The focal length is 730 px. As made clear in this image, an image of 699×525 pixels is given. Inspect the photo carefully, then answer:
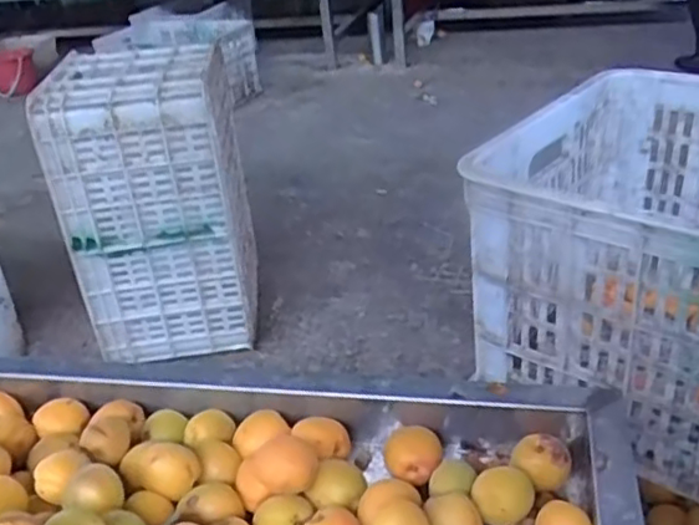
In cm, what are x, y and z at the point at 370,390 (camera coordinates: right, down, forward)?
(1.6, 10.0, 56.7)

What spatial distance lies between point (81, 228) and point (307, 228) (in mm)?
641

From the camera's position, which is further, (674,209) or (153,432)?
(674,209)

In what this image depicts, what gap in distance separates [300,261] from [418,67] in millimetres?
1073

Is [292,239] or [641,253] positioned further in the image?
[292,239]

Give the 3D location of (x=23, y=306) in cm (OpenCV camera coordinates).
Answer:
(-71.9, 9.7, 160.0)

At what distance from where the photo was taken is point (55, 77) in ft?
3.74

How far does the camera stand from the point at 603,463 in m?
0.48

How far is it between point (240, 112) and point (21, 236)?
761 mm

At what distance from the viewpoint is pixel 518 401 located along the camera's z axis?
541mm

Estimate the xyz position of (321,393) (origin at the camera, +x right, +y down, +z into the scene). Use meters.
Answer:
(-0.022, 0.103, 0.570)

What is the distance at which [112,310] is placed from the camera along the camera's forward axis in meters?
1.24

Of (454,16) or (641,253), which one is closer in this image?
(641,253)

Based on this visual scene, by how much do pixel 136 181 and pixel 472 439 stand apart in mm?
743

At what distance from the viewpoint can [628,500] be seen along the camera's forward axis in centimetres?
45.1

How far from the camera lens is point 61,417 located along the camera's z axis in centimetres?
60.1

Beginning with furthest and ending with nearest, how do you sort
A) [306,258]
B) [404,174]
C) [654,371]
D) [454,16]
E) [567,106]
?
[454,16]
[404,174]
[306,258]
[567,106]
[654,371]

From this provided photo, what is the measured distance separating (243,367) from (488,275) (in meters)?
0.74

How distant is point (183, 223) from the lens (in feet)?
3.86

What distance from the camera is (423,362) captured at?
1296 millimetres

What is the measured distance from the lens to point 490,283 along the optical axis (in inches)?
27.70

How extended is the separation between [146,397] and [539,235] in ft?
1.20

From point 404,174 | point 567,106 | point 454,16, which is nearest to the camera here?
point 567,106
